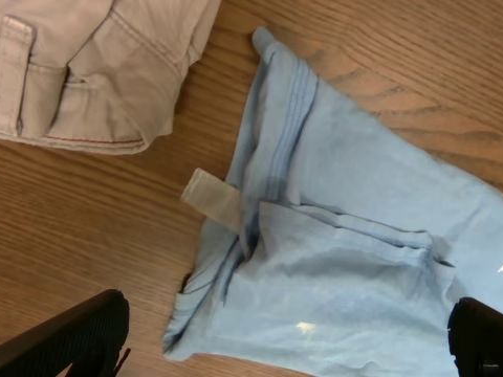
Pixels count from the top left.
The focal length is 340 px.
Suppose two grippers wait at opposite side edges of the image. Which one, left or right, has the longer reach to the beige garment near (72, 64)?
Right.

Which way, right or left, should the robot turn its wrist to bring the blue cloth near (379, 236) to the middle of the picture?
Right.

